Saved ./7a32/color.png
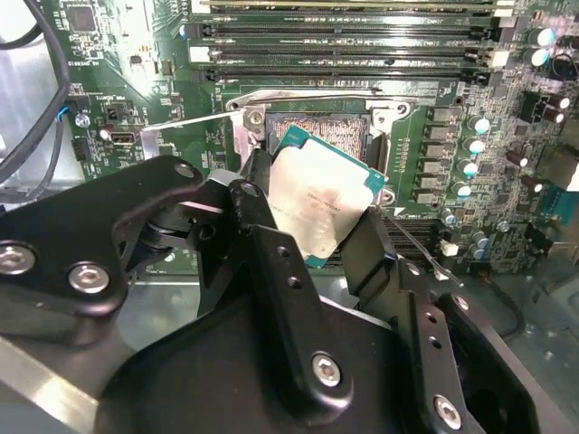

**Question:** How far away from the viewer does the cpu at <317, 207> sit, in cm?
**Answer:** 15

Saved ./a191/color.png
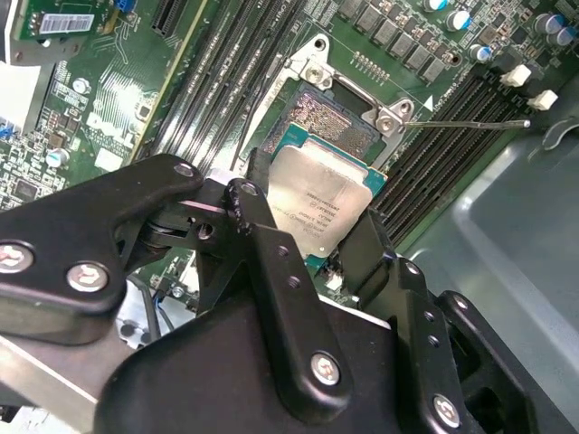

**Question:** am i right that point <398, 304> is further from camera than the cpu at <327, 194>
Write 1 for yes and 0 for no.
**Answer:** 0

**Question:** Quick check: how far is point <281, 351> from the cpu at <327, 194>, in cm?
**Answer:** 9

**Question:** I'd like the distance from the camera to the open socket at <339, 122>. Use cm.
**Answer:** 19

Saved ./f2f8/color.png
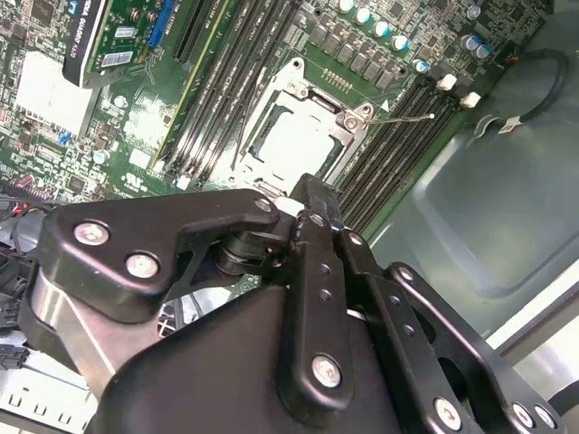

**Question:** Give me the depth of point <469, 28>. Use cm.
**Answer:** 23

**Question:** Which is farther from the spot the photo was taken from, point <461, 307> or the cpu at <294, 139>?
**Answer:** cpu at <294, 139>

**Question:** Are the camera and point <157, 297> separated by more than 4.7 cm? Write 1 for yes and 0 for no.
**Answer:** 1

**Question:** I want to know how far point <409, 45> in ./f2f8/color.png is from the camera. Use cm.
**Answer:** 23

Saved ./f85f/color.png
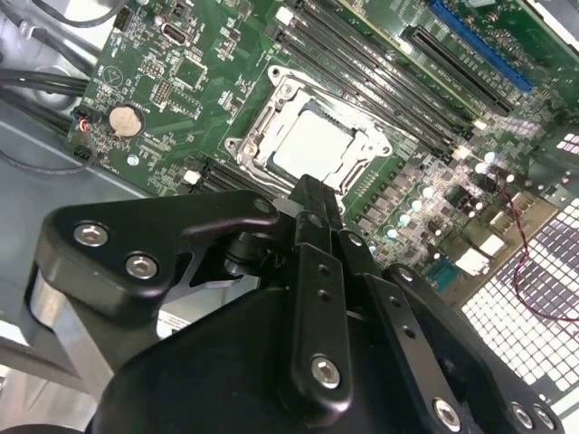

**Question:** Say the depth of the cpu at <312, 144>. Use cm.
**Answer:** 25

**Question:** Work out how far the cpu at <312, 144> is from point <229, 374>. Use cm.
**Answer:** 20

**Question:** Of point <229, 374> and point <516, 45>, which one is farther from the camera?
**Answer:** point <516, 45>

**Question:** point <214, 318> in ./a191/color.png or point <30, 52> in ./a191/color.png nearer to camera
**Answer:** point <214, 318> in ./a191/color.png

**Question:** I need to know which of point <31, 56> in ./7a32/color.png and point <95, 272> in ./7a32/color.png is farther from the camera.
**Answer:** point <31, 56> in ./7a32/color.png

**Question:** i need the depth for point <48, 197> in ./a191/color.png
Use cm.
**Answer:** 7

